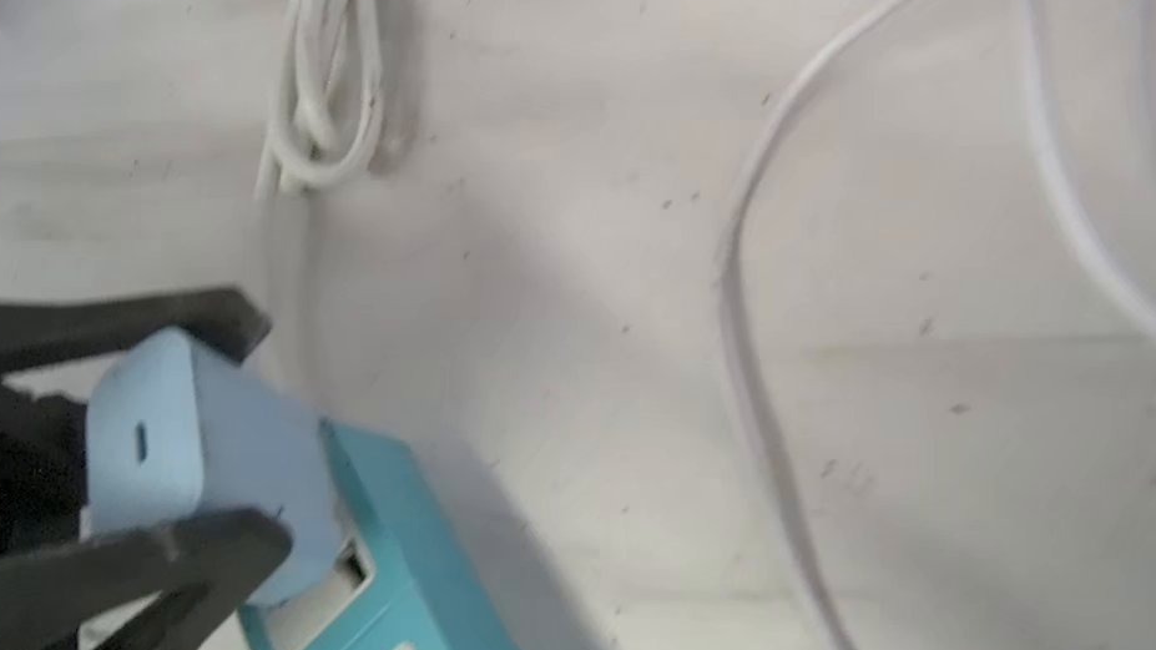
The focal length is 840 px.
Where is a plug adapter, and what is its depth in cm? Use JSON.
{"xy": [202, 470], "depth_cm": 15.8}
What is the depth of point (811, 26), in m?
0.210
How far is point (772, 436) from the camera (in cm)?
18.8
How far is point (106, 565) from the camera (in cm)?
14.4
